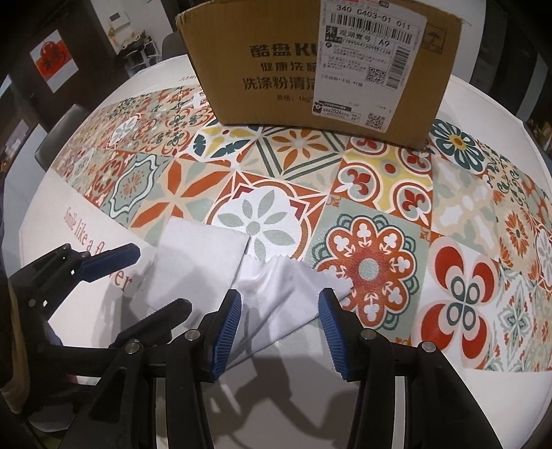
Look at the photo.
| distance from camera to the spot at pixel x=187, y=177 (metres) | 0.19 |
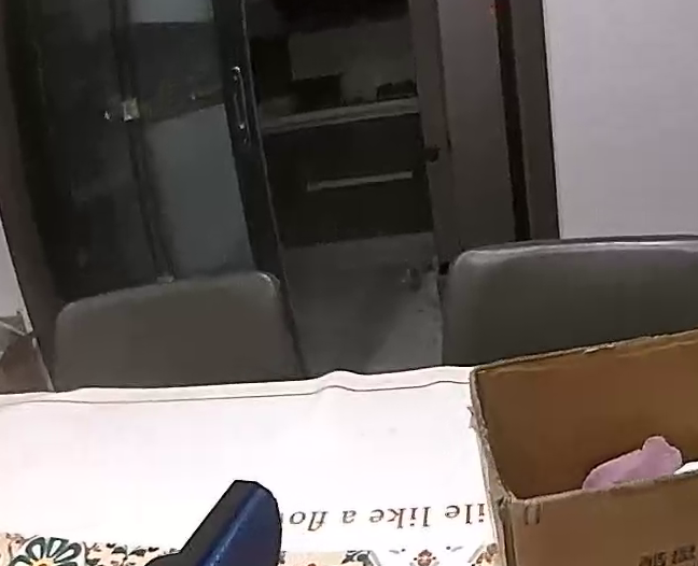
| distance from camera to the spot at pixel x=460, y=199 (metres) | 1.71 |
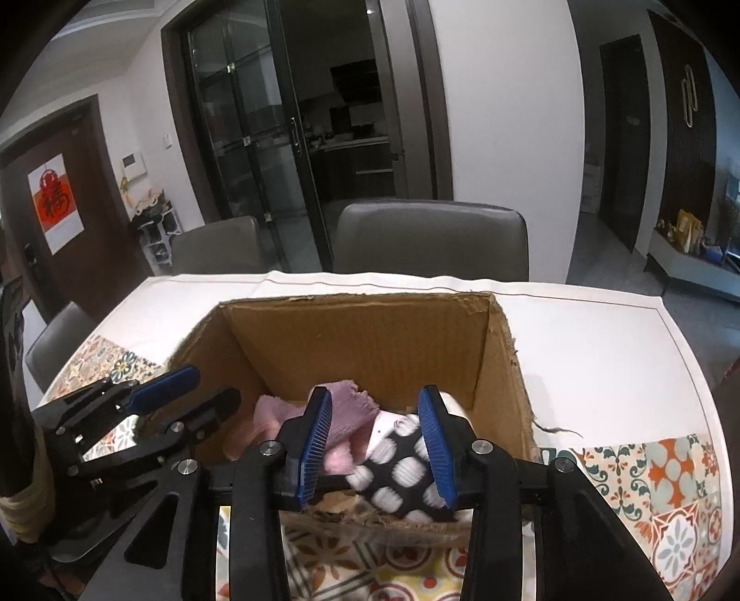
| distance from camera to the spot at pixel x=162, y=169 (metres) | 1.37 |
